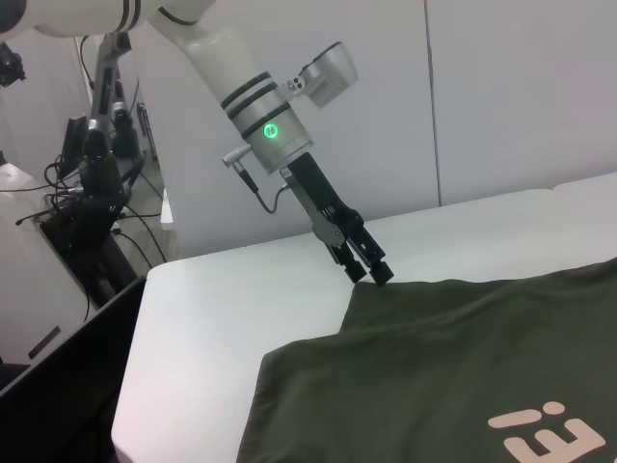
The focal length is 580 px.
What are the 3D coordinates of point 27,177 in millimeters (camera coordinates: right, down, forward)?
(-880, -176, 1813)

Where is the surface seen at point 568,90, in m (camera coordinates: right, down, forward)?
(0.377, -0.214, 0.876)

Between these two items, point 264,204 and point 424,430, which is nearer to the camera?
point 424,430

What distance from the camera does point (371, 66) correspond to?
82.1 cm

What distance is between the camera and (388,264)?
69.1 cm

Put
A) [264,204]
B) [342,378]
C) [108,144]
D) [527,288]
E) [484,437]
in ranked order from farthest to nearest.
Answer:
[108,144], [264,204], [527,288], [342,378], [484,437]

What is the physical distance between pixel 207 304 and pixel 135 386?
0.522ft

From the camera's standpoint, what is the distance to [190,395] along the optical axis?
499mm

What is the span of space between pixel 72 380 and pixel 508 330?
0.459 meters

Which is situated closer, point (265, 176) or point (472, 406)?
point (472, 406)

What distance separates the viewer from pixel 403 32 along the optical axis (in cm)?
81.2

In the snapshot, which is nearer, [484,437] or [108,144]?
[484,437]

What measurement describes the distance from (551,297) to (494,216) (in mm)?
259

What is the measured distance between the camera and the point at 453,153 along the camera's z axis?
2.884ft

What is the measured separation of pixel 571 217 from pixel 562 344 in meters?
0.319

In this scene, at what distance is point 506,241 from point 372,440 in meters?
0.386

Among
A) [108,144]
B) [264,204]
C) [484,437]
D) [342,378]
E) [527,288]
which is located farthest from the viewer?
[108,144]

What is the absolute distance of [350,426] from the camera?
1.342ft

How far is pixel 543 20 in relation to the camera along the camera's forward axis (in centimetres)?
83.8

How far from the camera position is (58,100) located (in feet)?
9.193

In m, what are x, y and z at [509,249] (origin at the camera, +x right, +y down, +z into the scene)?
(0.226, 0.017, 0.679)

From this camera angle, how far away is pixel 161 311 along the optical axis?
2.204ft

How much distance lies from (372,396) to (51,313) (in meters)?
1.509
